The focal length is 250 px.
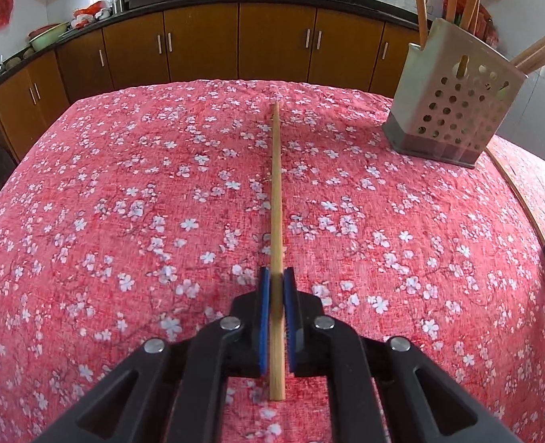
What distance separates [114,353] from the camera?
0.095 meters

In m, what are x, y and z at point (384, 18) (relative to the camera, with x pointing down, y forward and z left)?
(-1.051, 0.846, -0.576)

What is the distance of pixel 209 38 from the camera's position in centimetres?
94.4

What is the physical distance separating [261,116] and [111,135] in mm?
163

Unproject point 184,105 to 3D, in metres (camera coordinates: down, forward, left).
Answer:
(-0.132, 0.246, 0.101)

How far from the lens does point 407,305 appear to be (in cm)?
12.3

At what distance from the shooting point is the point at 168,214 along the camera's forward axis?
15.3cm

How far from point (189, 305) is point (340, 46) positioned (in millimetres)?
1362

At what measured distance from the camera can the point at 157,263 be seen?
0.429ft

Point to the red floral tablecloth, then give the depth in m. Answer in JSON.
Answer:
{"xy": [116, 215], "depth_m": 0.149}

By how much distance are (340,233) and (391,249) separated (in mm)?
36

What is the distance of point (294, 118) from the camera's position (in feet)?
0.775

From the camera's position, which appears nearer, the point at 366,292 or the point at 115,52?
the point at 366,292

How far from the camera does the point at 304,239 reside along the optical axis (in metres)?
0.148

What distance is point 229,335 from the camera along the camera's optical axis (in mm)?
72

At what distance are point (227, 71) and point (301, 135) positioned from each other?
1167mm

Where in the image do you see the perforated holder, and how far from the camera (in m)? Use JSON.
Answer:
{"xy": [453, 114], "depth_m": 0.173}

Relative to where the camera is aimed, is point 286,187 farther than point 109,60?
No

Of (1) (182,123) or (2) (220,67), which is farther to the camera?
(2) (220,67)
